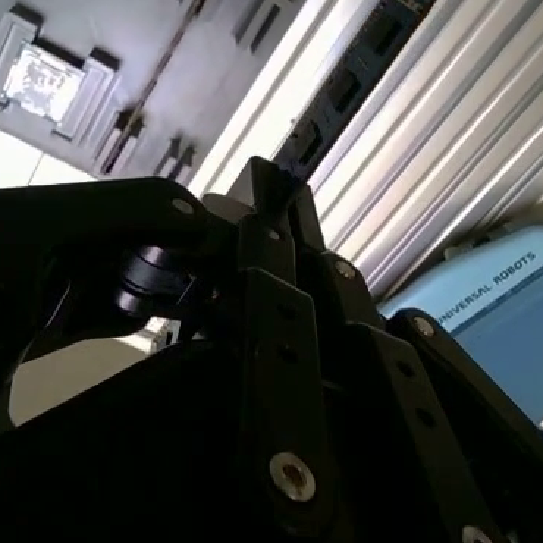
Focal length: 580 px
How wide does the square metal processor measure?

3.8cm.

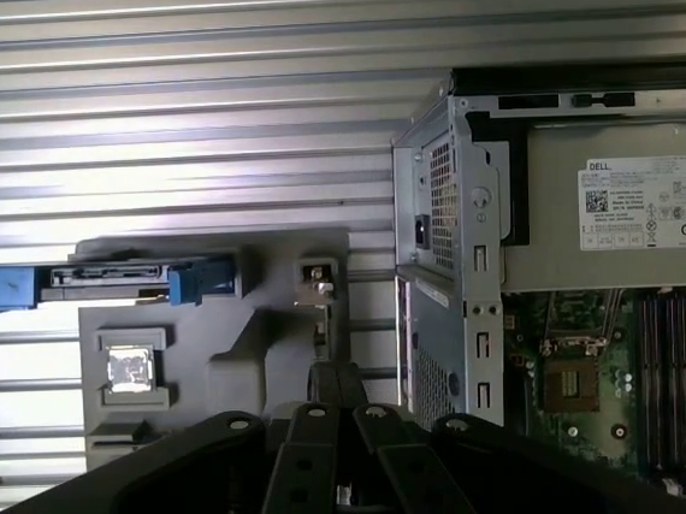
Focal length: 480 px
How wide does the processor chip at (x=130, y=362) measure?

3.6cm.

